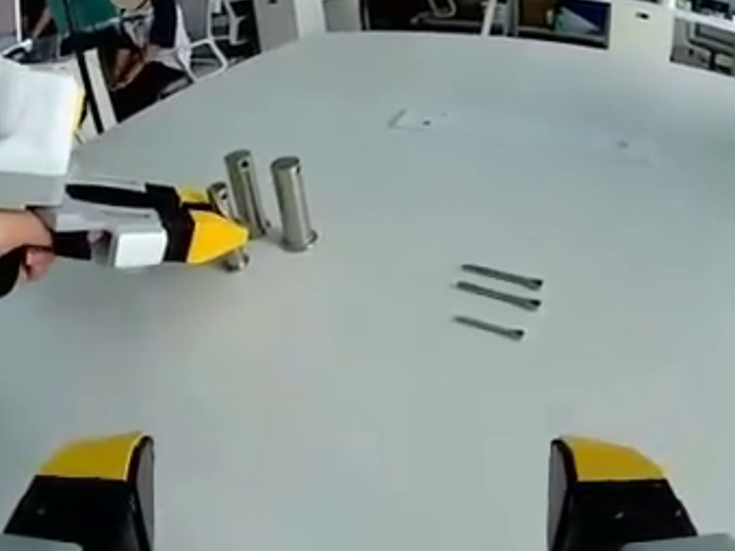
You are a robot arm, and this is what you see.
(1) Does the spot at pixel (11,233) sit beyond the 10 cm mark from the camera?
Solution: Yes
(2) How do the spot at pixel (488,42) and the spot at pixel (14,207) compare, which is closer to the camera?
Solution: The spot at pixel (14,207), by the look of it.
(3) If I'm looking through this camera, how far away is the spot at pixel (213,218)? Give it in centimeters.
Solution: About 26.4 cm.
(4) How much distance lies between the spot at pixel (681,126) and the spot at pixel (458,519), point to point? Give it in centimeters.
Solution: 56.4 cm or so.
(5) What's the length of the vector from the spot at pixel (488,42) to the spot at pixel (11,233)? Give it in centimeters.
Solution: I get 93.7 cm.
